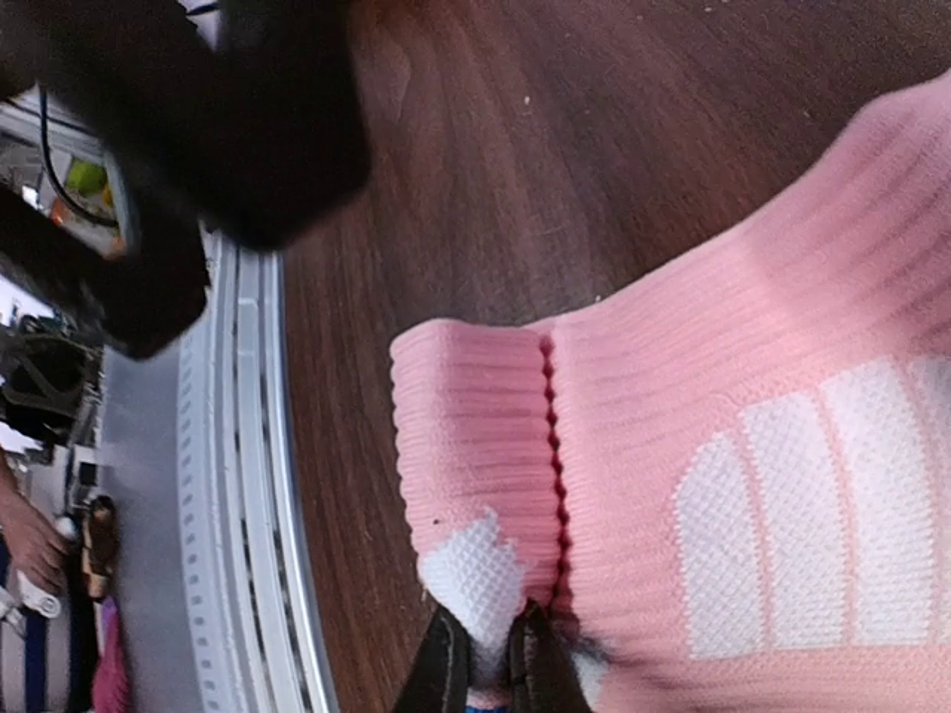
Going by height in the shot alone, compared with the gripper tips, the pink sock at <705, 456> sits higher.
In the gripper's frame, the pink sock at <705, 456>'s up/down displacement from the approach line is 4.1 centimetres up.
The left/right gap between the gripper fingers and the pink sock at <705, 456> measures 3.5 centimetres right.
